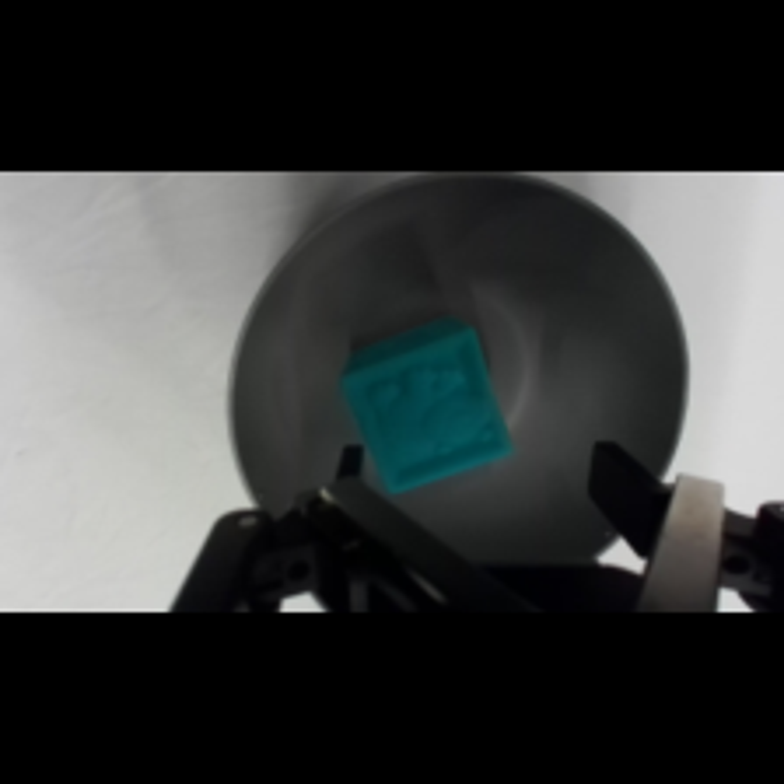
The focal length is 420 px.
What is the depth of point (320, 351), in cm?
20.4
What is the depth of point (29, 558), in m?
0.234
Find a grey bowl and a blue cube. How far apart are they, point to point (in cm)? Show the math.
Grey bowl: pixel (281, 334), depth ≈ 17.8 cm
Blue cube: pixel (425, 418), depth ≈ 17.4 cm
Difference across the image ≈ 7.0 cm
Depth difference = 17.8 − 17.4 = 0.4 cm
Total distance = √(difference across the image² + depth difference²) = √(7.0² + 0.4²) = 7.0 cm
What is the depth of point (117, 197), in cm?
18.9
